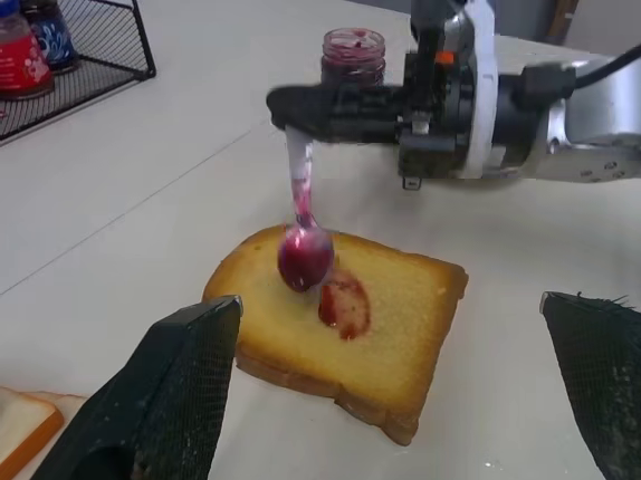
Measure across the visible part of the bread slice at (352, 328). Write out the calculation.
Physical size ≈ 12.9 cm
Edges: (210, 280), (436, 357)
Apparent size = √((436 − 210)² + (357 − 280)²) = 239 px
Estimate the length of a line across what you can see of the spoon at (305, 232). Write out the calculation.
Physical size ≈ 8.5 cm
Edges: (305, 135), (305, 290)
Apparent size = 290 − 135 = 155 px
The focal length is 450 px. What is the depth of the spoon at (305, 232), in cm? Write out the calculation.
Distance = focal length × physical size ÷ apparent size = 450 × 8.5 ÷ 155 = 24.7 cm
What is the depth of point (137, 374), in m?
0.07
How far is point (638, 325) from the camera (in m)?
0.07
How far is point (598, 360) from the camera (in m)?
0.08
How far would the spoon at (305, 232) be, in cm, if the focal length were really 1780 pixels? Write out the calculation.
Distance = focal length × physical size ÷ apparent size = 1780 × 8.5 ÷ 155 = 97.6 cm
